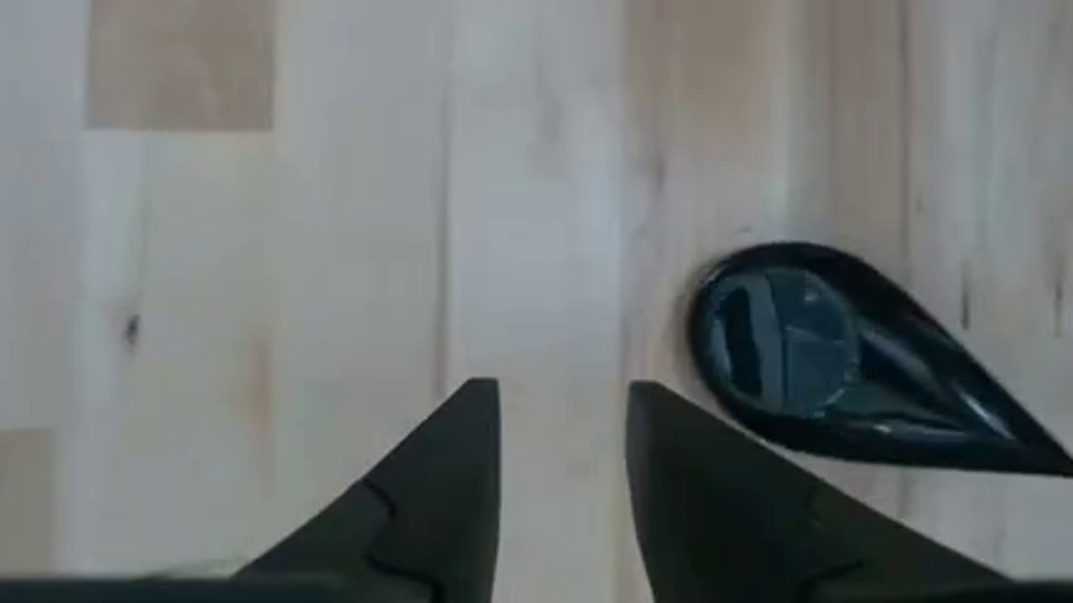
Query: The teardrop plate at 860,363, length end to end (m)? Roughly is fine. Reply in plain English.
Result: The span of the teardrop plate at 860,363 along its longest direction is 0.09 meters.
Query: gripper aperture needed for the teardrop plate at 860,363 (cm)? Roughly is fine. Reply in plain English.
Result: To grasp the teardrop plate at 860,363, the gripper must open about 4 centimeters.
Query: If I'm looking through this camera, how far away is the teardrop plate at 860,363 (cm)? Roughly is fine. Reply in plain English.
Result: Relative to the camera, the teardrop plate at 860,363 sits at a depth of 20 centimeters.
